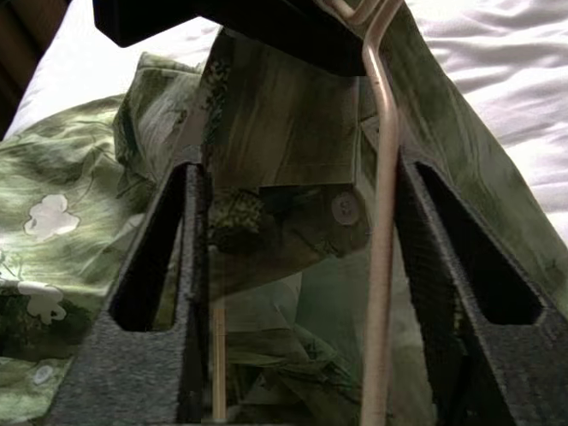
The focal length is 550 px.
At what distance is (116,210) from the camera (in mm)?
398

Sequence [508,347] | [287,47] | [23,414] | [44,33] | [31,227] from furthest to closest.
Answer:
1. [44,33]
2. [31,227]
3. [23,414]
4. [287,47]
5. [508,347]

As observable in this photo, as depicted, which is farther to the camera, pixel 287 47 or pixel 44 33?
pixel 44 33

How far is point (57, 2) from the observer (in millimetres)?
1398

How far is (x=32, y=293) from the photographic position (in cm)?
33.3

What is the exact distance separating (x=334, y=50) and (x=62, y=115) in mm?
367

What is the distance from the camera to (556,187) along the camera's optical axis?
327mm

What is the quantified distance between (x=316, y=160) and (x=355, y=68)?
0.033 metres

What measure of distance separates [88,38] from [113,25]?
0.475 m

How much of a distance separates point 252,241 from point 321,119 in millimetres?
48

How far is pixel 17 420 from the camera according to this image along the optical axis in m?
0.300

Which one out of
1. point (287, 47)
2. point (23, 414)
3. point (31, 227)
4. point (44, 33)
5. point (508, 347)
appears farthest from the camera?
point (44, 33)

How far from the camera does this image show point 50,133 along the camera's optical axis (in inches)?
17.96

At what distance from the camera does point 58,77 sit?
572 millimetres

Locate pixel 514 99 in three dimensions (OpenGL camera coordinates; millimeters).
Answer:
(159, 79, -381)

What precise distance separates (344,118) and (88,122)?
33.0 centimetres

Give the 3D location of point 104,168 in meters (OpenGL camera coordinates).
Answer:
(-0.142, 0.036, -0.424)

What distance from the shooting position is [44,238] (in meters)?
0.397

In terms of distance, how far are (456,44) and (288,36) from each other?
0.298 meters

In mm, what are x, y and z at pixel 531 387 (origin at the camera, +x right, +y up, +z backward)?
(29, -20, -66)

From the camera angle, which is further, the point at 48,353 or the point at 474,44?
the point at 474,44

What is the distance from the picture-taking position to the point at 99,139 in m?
0.438

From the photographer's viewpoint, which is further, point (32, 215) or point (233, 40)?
point (32, 215)
